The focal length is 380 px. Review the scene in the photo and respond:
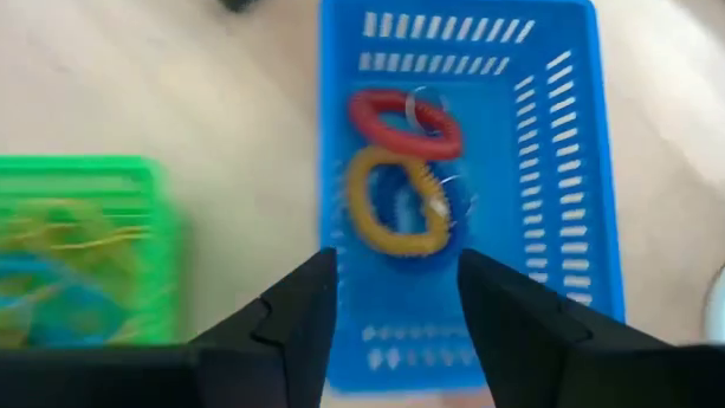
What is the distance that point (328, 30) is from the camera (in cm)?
14.6

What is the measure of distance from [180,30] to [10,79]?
3.33 inches

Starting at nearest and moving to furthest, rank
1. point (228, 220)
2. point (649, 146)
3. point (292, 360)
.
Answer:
point (292, 360) < point (228, 220) < point (649, 146)

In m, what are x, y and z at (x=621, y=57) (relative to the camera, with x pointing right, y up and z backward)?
(0.153, 0.087, -0.223)

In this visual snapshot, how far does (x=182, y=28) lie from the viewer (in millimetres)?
201

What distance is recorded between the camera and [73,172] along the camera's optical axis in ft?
0.448

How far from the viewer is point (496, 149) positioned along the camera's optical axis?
20.8cm

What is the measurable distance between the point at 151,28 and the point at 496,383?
0.223 meters

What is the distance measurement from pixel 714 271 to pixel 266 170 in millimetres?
253

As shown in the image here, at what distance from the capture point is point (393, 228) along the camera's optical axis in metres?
0.189

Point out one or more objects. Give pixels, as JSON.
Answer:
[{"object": "blue basket", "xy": [463, 167]}]

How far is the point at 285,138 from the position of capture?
200mm

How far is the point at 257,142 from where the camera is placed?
19.8 centimetres

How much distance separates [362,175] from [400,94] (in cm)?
4.7

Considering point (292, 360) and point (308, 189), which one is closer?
point (292, 360)

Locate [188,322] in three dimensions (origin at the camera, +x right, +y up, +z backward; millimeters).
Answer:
(-83, -57, -185)

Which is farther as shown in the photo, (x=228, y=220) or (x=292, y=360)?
(x=228, y=220)

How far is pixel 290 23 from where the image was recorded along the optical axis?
0.680 feet
